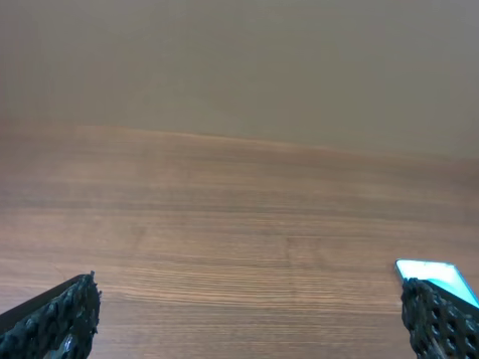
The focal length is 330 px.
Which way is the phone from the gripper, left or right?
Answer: right
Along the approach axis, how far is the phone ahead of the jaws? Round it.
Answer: 8 inches
